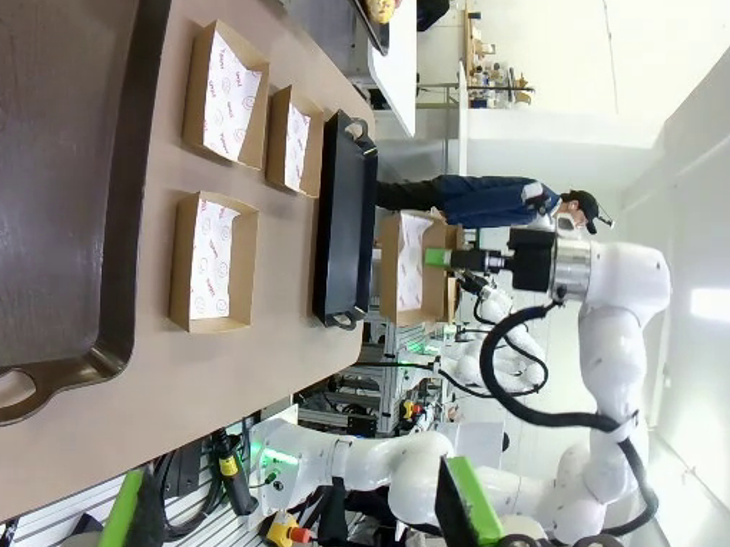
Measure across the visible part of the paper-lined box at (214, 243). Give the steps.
Actual size ≈ 15.9 cm
Opposite edges: (209, 332), (218, 193)
Size in pixels = √((218 − 209)² + (332 − 193)²) = 139 px
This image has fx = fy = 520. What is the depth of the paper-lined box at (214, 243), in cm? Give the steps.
Distance = focal length × actual size / size in pixels = 520 × 15.9 / 139 = 59.5 cm
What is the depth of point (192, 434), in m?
0.576
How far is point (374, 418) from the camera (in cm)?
270.9
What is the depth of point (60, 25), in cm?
33.2
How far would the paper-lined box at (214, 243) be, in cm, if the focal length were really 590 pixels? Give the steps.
Distance = focal length × actual size / size in pixels = 590 × 15.9 / 139 = 67.5 cm
